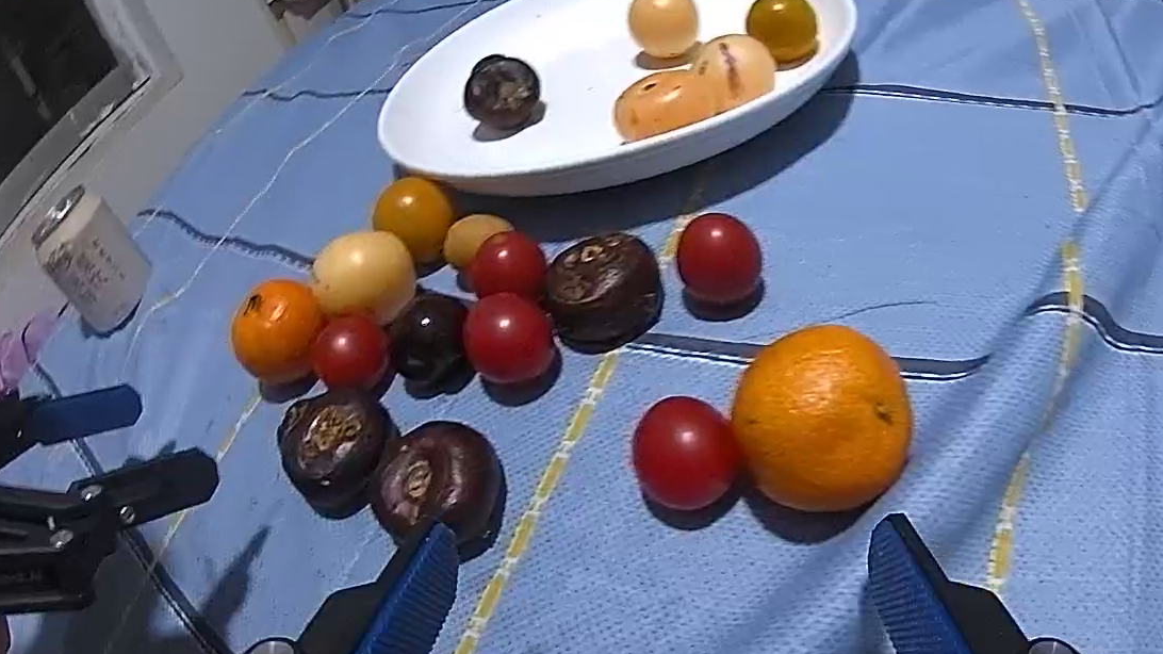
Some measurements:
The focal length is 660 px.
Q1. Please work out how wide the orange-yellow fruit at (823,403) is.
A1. 1.6 inches

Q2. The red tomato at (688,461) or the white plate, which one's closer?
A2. the red tomato

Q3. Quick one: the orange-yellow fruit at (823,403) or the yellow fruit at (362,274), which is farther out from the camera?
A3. the yellow fruit

